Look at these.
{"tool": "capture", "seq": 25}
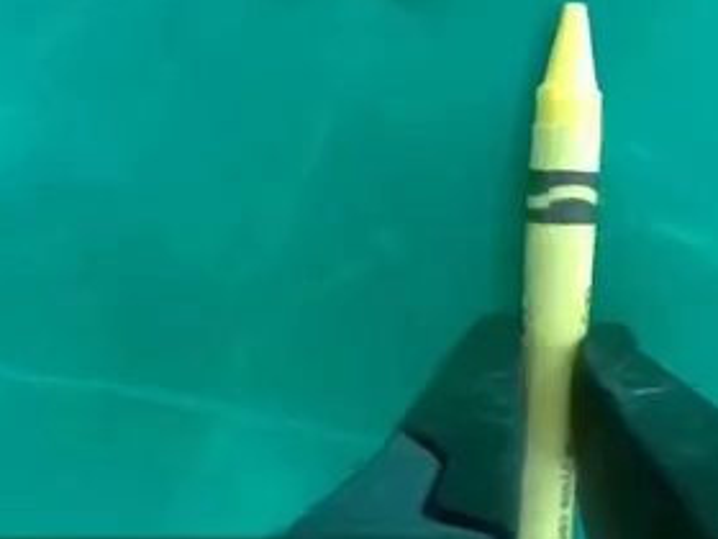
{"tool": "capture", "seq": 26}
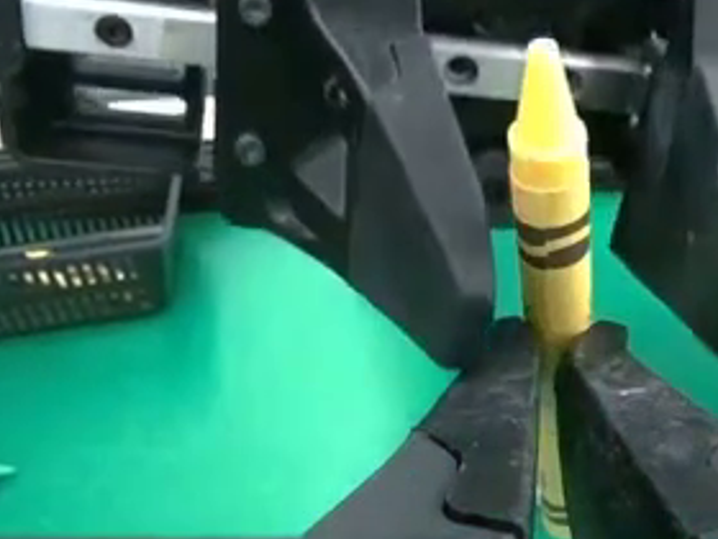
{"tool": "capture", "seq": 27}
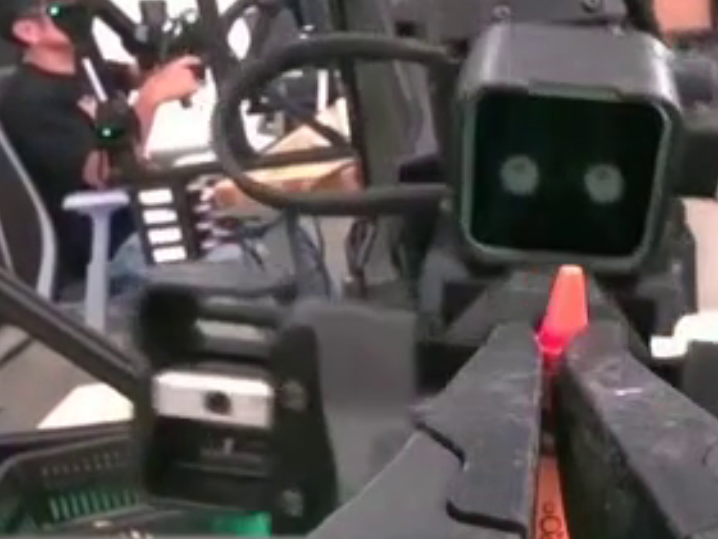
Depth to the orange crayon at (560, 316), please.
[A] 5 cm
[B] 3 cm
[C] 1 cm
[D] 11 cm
D
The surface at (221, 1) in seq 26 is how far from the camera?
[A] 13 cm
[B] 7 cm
A
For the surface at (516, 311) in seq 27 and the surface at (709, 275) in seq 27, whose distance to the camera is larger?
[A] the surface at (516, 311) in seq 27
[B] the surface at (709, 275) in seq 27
B
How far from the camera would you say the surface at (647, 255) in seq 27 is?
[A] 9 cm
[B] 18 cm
B
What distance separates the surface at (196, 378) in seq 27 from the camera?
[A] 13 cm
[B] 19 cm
B
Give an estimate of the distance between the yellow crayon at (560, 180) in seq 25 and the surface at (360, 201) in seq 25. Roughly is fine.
2 cm
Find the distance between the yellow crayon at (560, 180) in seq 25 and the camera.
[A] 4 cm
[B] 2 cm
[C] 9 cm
C
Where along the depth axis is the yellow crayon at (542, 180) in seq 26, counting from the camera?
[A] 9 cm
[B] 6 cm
A
